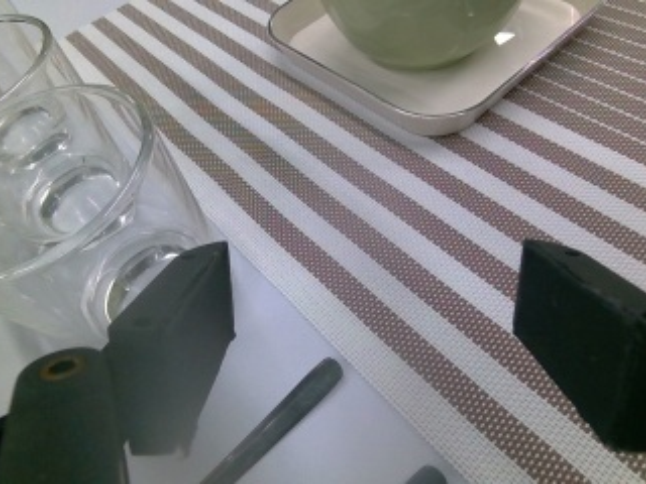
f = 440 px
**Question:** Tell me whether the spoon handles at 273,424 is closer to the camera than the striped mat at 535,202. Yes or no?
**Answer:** yes

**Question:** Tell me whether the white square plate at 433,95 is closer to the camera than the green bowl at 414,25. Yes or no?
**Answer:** no

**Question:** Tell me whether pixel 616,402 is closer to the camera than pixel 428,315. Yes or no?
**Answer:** yes

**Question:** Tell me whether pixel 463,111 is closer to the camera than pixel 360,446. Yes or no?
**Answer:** no

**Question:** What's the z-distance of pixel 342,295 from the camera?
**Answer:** approximately 7 in

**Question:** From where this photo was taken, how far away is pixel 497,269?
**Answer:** approximately 7 in

